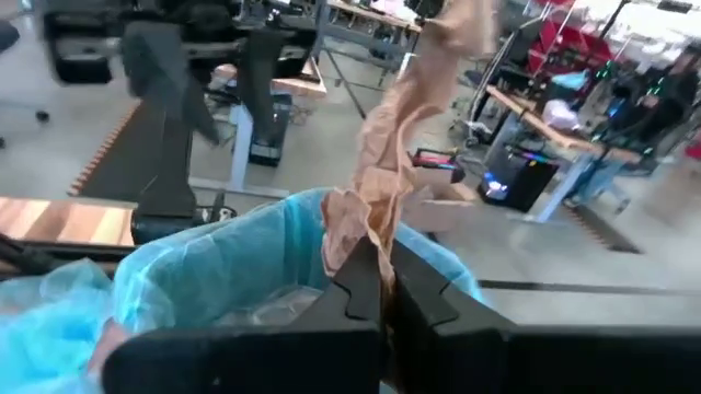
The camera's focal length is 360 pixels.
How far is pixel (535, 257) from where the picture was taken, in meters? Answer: 2.627 meters.
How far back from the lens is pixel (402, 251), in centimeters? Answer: 9.3 centimeters.
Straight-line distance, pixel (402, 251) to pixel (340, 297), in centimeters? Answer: 3.0 centimeters.
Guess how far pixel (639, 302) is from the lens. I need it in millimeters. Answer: 2490 millimeters.
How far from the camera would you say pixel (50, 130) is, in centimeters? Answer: 214.7 centimeters.
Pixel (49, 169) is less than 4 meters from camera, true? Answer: Yes.
